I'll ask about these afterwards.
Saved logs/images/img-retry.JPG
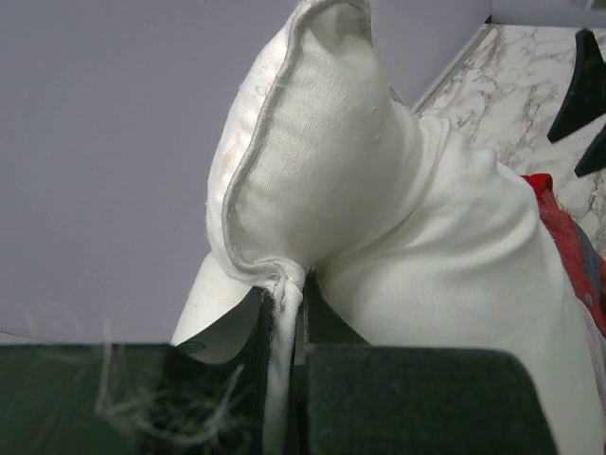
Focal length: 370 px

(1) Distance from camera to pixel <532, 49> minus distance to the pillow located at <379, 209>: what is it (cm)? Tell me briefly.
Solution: Around 67 cm deeper.
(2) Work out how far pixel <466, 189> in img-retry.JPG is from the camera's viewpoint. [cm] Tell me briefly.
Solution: 15 cm from the camera.
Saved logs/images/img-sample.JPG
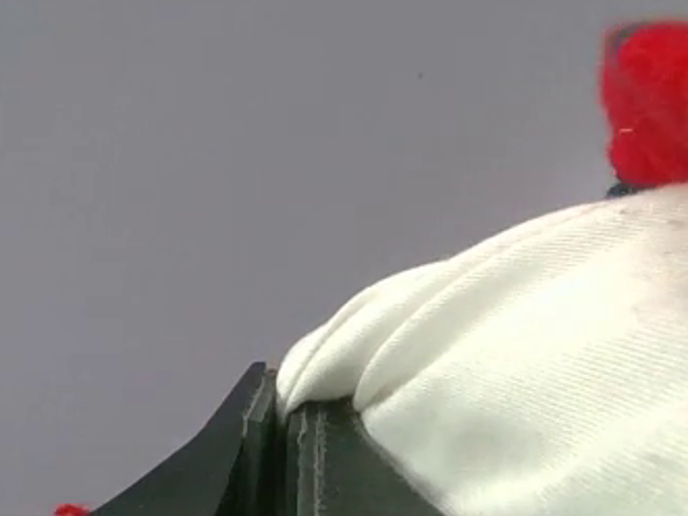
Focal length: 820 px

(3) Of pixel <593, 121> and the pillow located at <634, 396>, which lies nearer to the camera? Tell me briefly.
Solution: The closer one is the pillow located at <634, 396>.
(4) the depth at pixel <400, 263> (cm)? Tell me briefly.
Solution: I'd estimate 71 cm.
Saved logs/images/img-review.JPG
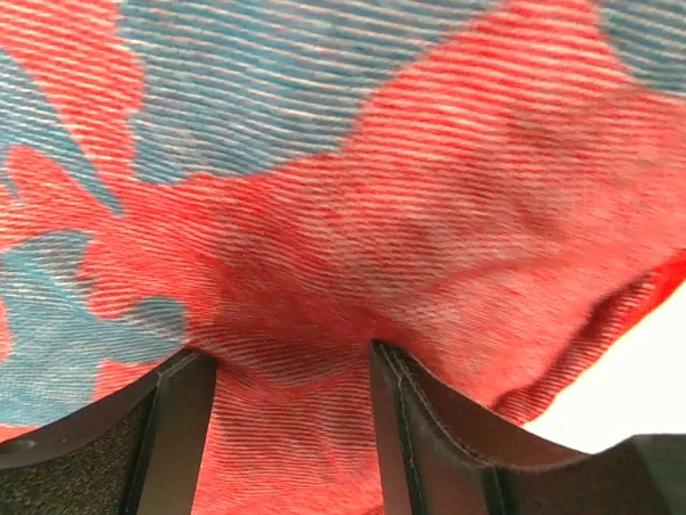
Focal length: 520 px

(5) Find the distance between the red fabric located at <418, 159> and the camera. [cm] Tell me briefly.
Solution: Approximately 10 cm.
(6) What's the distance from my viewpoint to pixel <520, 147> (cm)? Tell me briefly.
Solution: The camera is 10 cm from pixel <520, 147>.
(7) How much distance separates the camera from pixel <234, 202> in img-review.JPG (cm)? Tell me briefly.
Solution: I'd estimate 11 cm.
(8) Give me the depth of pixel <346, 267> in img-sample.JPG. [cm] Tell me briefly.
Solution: It's about 70 cm away.
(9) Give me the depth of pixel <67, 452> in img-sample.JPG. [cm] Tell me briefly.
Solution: Roughly 70 cm from the viewpoint.
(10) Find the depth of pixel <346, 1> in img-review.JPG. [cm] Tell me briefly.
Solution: Around 8 cm.
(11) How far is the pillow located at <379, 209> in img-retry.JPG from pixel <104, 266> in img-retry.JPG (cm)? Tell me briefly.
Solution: They're about 59 cm apart.
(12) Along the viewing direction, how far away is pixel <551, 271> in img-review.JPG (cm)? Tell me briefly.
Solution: It's about 12 cm away.
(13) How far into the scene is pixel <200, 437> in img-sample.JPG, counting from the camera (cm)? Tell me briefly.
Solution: 10 cm or so.
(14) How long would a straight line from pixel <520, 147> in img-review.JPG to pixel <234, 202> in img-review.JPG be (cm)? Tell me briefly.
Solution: My estimate is 6 cm.
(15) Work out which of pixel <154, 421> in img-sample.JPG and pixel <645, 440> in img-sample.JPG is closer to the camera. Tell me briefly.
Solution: Pixel <645, 440> in img-sample.JPG is closer to the camera.
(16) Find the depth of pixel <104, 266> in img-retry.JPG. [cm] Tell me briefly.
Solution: That's 61 cm.
